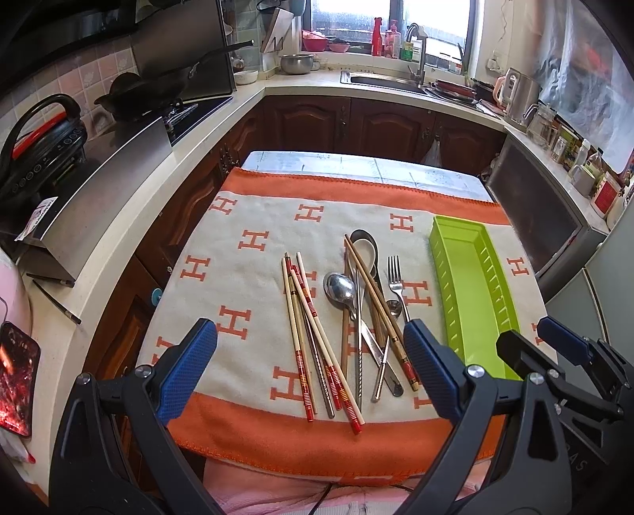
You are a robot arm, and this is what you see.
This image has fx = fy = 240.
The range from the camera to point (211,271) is 35.1 cm.
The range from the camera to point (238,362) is 26.5 cm.
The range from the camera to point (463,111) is 73.0 cm.
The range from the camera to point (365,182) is 49.9 cm.
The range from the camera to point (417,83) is 101.2 cm.
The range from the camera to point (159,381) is 6.3 cm.
